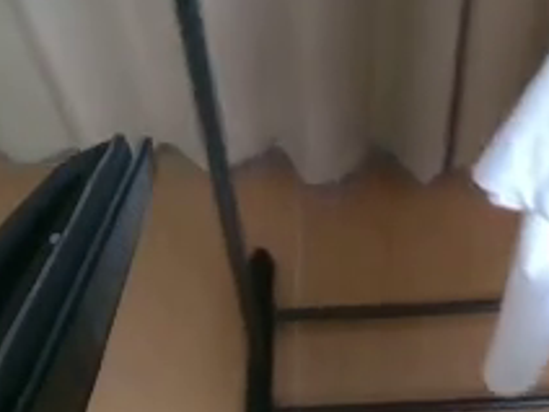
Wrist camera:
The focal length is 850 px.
[INFO] the spot at pixel (350, 320) depth (from camera): 1.35 m
[INFO] viewer distance to the spot at pixel (475, 400): 1.24 m
[INFO] viewer distance to the spot at pixel (400, 9): 1.21 m
[INFO] Euclidean the spot at pixel (213, 22)–the spot at pixel (374, 34): 0.24 m
[INFO] the spot at pixel (374, 34) distance from viewpoint: 1.27 m
[INFO] lens-to-spot at pixel (418, 377) distance: 1.29 m
